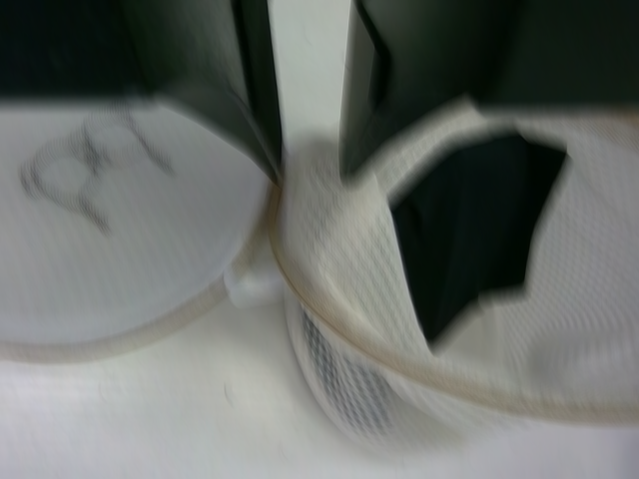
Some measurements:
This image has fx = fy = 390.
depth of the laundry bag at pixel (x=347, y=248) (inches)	5.7
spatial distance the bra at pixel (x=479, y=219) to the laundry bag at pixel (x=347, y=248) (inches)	3.5
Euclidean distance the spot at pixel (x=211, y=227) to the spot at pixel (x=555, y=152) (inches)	6.4
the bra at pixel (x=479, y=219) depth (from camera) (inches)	7.8
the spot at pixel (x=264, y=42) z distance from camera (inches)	3.3
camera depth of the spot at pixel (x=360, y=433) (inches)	7.7
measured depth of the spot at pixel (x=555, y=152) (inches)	7.2
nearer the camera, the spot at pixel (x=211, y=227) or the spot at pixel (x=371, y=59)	spot at pixel (x=371, y=59)
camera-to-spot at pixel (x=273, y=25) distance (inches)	9.7
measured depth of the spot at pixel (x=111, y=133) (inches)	6.8
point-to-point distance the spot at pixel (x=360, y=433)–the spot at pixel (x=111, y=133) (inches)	7.3
